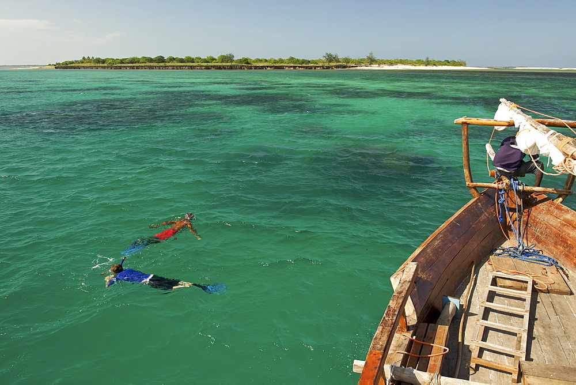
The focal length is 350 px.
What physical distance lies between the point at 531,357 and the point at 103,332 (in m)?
7.60

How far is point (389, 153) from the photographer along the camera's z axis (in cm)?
1925

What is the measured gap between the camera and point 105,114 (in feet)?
105

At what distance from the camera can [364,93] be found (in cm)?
5103

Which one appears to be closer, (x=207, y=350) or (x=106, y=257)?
(x=207, y=350)

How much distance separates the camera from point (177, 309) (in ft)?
25.7

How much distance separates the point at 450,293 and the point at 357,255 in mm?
3621

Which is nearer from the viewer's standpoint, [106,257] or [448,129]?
[106,257]

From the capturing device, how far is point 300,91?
53.8m

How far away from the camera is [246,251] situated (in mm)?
10039

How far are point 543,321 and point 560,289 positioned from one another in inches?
40.4

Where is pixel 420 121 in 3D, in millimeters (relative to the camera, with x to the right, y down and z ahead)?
(11121, -5985, 29344)

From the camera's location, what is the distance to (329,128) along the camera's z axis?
85.4ft

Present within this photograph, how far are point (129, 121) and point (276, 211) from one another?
21.7 m

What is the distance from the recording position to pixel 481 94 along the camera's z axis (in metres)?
48.0

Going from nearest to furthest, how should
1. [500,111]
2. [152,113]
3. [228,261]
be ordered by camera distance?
[500,111] → [228,261] → [152,113]

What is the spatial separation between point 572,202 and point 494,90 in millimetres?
49346

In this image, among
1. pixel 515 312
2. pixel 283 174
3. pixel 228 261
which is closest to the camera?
pixel 515 312

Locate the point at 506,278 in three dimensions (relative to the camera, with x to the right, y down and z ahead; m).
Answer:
(4.11, 1.61, 6.58)

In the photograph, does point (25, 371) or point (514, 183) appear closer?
point (25, 371)

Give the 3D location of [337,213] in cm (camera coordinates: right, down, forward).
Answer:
(174, 73, 1215)

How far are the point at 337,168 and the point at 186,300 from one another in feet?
34.6

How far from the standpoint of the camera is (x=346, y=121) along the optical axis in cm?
2888
